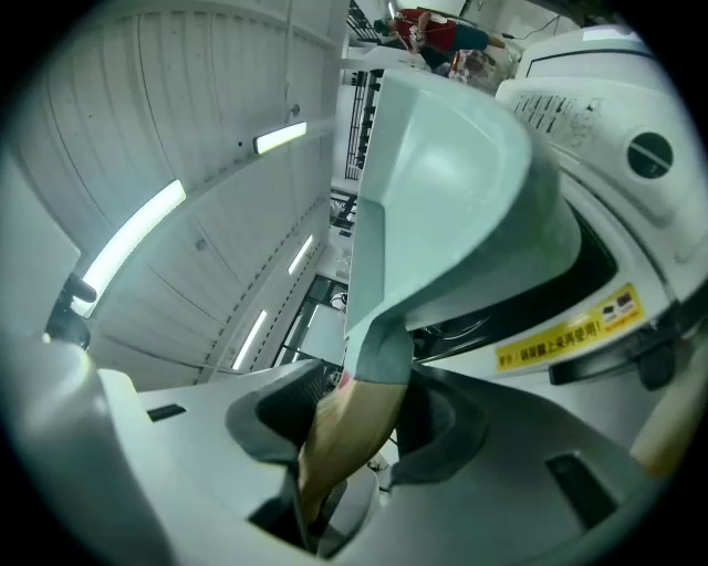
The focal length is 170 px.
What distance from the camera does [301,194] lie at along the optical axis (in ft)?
10.960

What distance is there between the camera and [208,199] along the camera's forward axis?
1.285 m

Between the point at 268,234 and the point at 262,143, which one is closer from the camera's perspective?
the point at 262,143

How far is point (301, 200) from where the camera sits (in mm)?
3436

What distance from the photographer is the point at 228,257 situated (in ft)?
6.899

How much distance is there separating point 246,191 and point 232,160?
469 millimetres

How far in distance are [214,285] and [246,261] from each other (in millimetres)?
702

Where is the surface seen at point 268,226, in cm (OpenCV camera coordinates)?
(-152.0, -101.3, 277.3)

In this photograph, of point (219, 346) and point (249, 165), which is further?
point (219, 346)

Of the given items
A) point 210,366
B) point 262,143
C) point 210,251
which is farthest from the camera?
point 210,366

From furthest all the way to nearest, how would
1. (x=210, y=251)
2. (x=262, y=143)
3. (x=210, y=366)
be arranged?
(x=210, y=366)
(x=210, y=251)
(x=262, y=143)

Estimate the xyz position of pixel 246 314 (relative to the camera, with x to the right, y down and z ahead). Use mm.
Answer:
(-1878, 583, 2655)

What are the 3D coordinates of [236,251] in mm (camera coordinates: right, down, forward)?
(-1761, -461, 2230)

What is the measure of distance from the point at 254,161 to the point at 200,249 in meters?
1.262

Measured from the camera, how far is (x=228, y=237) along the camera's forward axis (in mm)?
1978

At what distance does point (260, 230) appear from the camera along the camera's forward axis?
2616 millimetres

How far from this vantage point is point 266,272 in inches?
121.36

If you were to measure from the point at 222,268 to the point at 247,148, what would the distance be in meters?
1.685

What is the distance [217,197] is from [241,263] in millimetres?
1175

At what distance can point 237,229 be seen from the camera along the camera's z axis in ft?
6.842

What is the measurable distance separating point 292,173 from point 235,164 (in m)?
1.309

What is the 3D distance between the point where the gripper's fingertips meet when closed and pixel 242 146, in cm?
267.4

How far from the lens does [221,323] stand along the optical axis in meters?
2.328

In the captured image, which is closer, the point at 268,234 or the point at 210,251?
the point at 210,251

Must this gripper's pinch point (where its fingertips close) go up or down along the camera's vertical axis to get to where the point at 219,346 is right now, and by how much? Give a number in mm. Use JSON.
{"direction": "down", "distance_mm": 1036}

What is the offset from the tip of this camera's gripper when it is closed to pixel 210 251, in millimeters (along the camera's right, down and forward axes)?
(-1803, -442, 1647)
